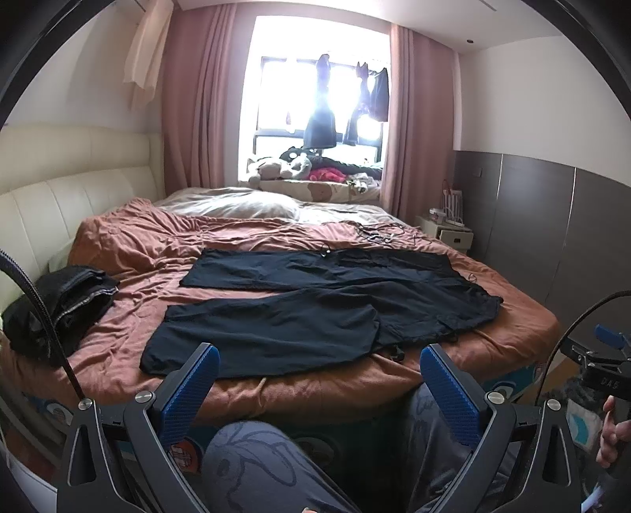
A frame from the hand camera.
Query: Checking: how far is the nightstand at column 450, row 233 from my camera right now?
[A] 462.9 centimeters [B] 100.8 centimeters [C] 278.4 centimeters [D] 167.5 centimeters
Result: [D]
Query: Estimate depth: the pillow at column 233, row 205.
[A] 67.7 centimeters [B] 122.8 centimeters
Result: [B]
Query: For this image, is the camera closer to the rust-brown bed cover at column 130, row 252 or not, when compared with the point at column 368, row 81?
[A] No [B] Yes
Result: [B]
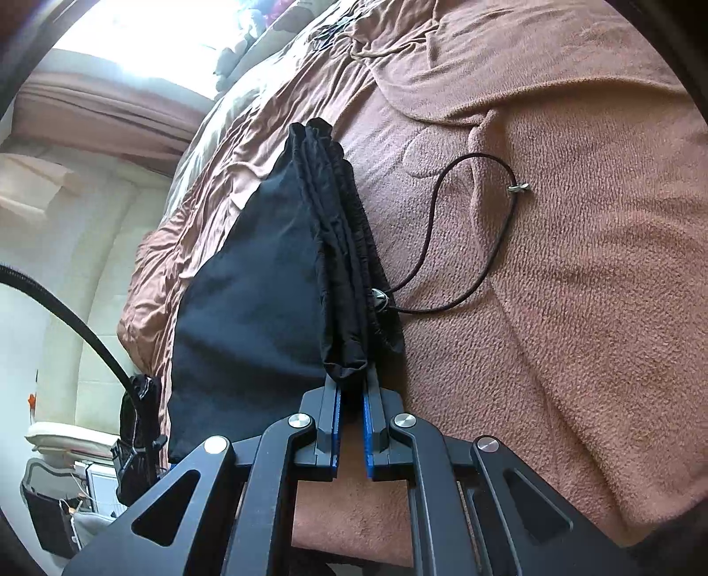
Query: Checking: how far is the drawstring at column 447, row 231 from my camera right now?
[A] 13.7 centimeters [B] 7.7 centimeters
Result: [A]
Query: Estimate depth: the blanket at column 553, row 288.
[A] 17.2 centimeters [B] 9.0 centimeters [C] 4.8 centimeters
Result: [B]
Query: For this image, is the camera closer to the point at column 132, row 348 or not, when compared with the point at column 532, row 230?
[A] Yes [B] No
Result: [B]
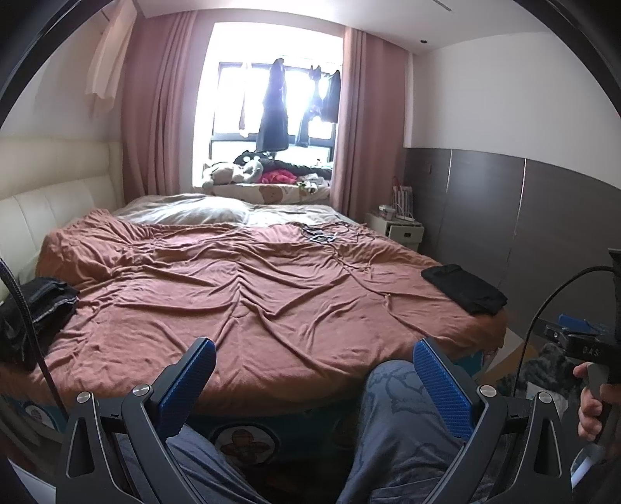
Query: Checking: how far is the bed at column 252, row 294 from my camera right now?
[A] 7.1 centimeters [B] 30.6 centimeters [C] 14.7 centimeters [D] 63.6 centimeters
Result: [D]
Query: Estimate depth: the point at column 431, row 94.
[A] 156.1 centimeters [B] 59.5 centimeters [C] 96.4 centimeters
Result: [A]
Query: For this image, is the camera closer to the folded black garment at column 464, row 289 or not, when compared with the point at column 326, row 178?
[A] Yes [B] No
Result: [A]
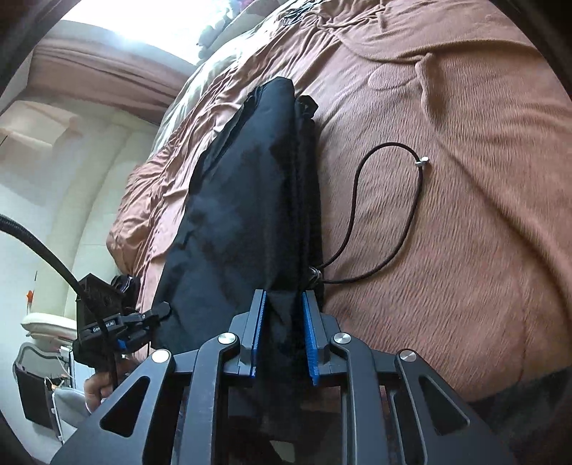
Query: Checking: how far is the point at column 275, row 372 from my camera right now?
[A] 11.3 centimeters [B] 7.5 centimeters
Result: [A]
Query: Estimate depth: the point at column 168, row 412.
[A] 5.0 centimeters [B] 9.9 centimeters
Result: [A]
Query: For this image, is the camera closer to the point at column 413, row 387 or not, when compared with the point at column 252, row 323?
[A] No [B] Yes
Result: [B]
